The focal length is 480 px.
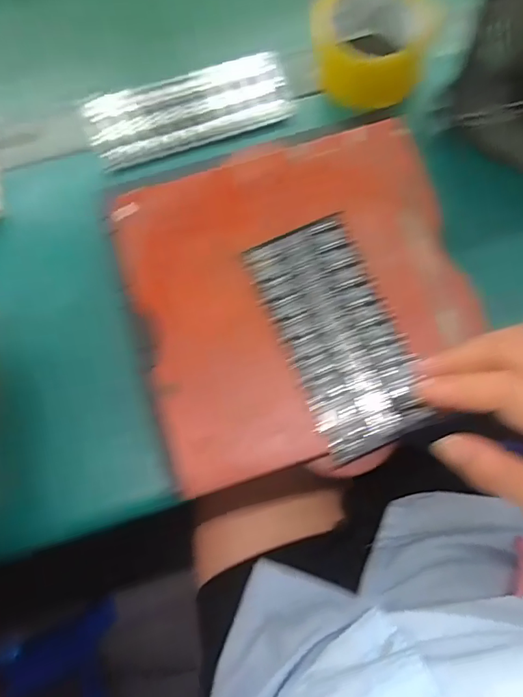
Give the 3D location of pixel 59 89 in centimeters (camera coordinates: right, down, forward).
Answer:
(-23.4, -30.5, 61.1)

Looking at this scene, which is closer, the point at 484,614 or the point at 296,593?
the point at 484,614

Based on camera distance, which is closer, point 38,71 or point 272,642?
point 272,642

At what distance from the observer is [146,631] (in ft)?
3.109

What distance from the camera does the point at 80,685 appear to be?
2.478ft

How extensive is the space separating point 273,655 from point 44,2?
707mm

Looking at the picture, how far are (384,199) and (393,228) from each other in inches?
0.94

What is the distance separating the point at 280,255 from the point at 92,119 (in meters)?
0.222

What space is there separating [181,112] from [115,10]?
0.267 metres

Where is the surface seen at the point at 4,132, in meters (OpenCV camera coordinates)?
(-0.213, -0.181, 0.438)

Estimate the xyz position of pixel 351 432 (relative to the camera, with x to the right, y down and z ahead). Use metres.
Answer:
(0.061, 0.056, 0.312)

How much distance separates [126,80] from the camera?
63.3cm

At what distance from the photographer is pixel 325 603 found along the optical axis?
0.373 metres

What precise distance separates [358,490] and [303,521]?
67 millimetres

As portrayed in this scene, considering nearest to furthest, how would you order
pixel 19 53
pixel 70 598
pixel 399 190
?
pixel 399 190, pixel 19 53, pixel 70 598

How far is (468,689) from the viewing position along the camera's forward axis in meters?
0.221

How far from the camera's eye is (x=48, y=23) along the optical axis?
0.585 m

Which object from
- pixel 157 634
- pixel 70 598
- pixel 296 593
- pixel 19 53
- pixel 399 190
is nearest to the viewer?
pixel 399 190

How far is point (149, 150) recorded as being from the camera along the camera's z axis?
0.429 metres

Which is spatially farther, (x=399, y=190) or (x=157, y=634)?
(x=157, y=634)

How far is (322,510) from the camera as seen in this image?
502mm

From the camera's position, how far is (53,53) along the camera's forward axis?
1.954 ft

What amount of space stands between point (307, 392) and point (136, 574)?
828mm
